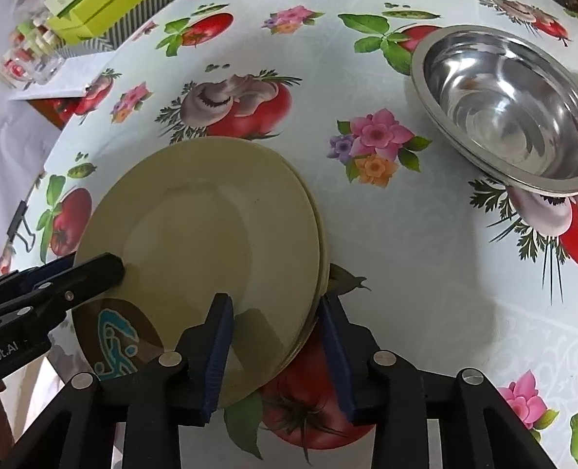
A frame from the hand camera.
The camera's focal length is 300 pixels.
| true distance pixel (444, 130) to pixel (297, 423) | 15.5 centimeters |
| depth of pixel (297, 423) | 12.6 centimeters |
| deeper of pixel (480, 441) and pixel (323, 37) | pixel (323, 37) |
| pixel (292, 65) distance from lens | 21.0 centimeters |
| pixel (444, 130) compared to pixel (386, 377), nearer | pixel (386, 377) |
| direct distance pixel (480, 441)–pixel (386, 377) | 3.2 centimeters |
